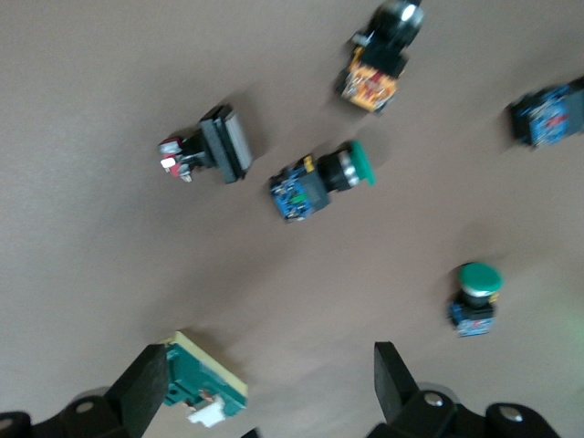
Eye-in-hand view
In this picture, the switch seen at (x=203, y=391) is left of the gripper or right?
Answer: left
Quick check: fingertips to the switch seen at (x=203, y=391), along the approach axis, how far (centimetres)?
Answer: 18.6 cm
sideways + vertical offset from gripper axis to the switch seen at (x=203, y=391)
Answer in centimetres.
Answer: left: 8.1 cm; down: 14.0 cm
